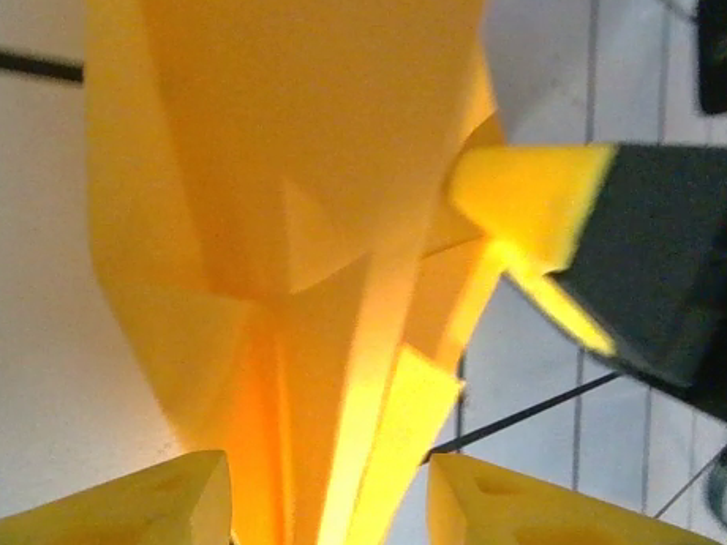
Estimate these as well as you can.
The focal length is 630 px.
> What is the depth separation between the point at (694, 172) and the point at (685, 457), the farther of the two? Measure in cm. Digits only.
28.5
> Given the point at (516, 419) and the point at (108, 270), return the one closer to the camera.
point at (108, 270)
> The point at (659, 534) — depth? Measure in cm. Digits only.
7.0
